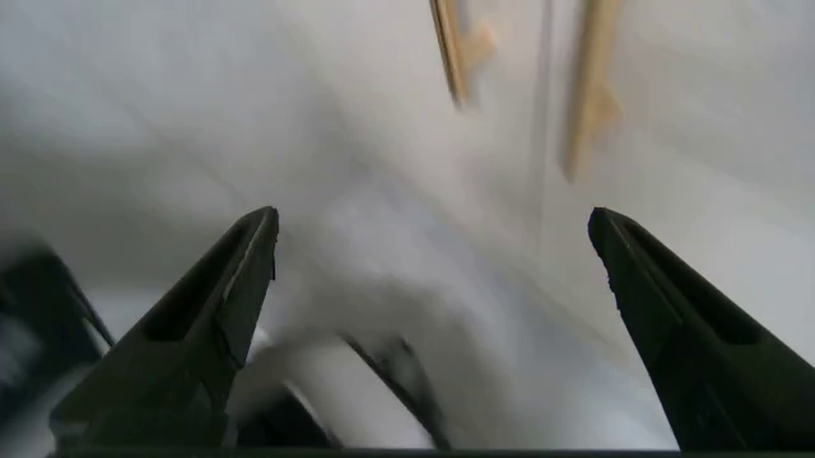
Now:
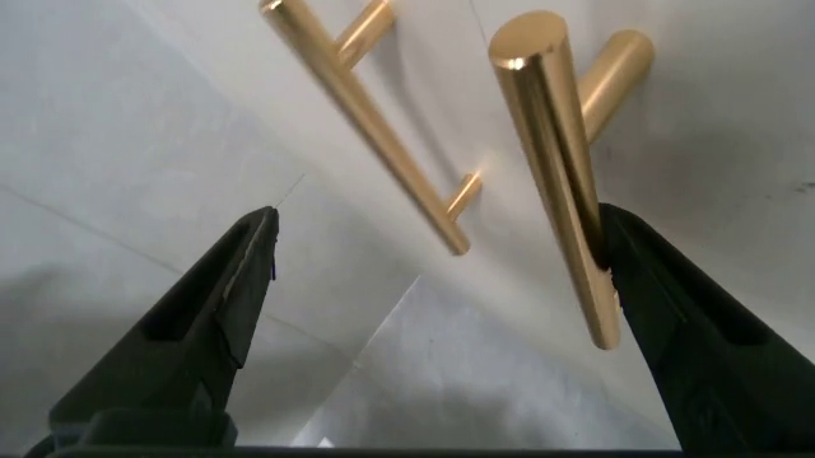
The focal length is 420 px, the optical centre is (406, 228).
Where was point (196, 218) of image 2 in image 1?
[167, 62]
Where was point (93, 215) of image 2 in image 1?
[55, 31]
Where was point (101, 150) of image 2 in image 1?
out of view
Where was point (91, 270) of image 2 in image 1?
[47, 93]
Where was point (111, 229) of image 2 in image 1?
[74, 52]
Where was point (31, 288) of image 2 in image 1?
out of view
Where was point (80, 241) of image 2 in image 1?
[38, 57]
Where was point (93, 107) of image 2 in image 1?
out of view
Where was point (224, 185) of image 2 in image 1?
[201, 33]
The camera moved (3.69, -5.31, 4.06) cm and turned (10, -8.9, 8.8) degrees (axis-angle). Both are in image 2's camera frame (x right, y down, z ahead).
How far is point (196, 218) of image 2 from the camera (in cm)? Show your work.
Same point in image 1: (167, 62)
Lens distortion: small
Corrected for the turn = (167, 62) rotated by (-10, 8.9, -8.8) degrees = (240, 179)
Parallax in x = 240 - 196 = 44 px
Pixels from centre = 240 - 406 = -166 px
Depth = (focal length * move right - pixels from centre * move ahead) / parallax = (420 * 3.69 - (-166) * 4.06) / 44 = (1549.8 - (-673.96)) / 44 = 2223.76 / 44 = 50.5 cm
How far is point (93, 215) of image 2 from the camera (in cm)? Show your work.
Same point in image 1: (55, 31)
Lens distortion: small
Corrected for the turn = (55, 31) rotated by (-10, 8.9, -8.8) degrees = (151, 172)
Parallax in x = 151 - 93 = 58 px
Pixels from centre = 151 - 406 = -255 px
Depth = (focal length * move right - pixels from centre * move ahead) / parallax = (420 * 3.69 - (-255) * 4.06) / 58 = (1549.8 - (-1035.3)) / 58 = 2585.1 / 58 = 44.6 cm
